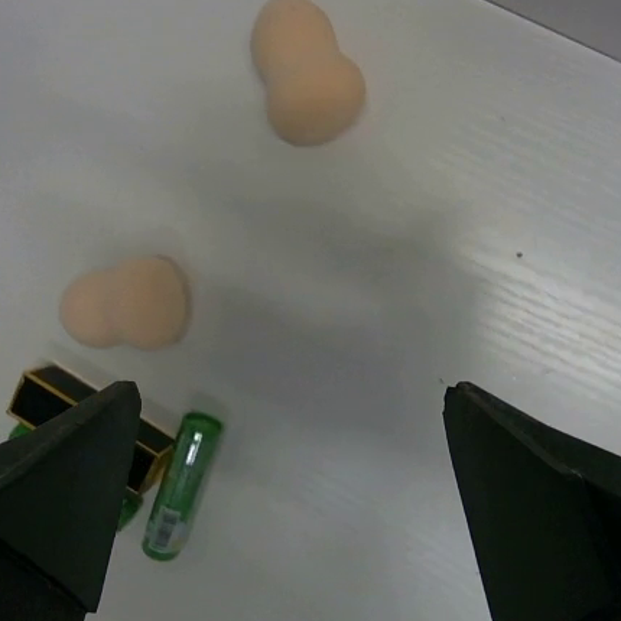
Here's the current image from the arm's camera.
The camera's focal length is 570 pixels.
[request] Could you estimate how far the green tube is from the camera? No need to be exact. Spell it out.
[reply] twenty-five centimetres
